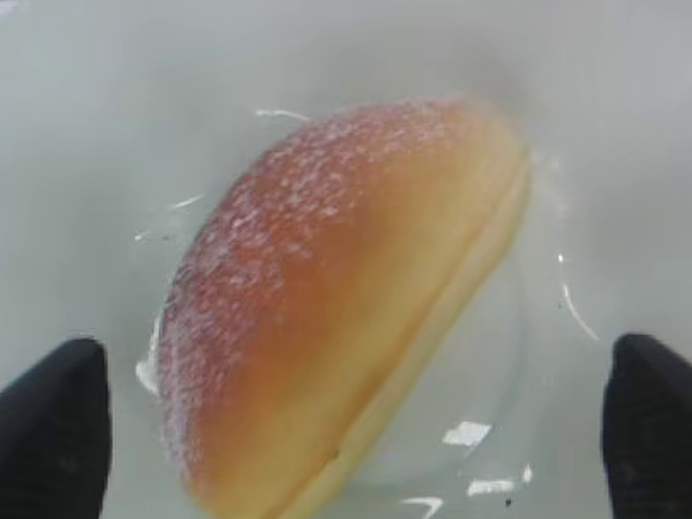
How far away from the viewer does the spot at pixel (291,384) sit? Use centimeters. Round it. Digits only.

17

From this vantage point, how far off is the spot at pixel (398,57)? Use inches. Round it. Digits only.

8

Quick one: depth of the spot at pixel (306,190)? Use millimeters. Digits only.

171

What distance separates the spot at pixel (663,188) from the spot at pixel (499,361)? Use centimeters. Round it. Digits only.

6

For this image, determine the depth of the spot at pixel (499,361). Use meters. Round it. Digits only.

0.23

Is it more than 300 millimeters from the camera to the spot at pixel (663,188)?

no

